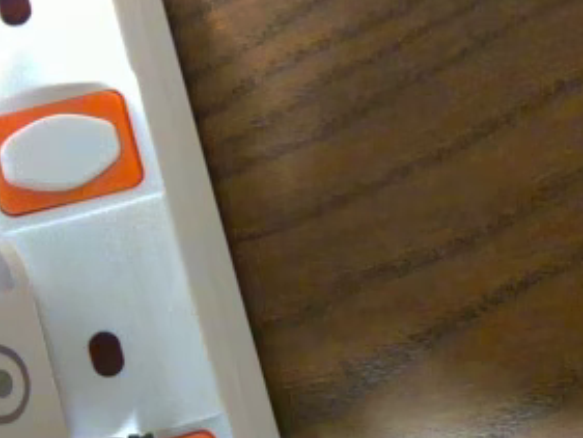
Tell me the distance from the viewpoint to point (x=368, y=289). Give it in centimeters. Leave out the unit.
11.4
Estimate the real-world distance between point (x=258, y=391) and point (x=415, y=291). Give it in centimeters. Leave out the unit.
3.2
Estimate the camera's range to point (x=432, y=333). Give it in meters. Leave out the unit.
0.110
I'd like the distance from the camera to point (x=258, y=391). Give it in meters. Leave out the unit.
0.116
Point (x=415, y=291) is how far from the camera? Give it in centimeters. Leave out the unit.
11.1
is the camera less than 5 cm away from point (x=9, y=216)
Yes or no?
No.
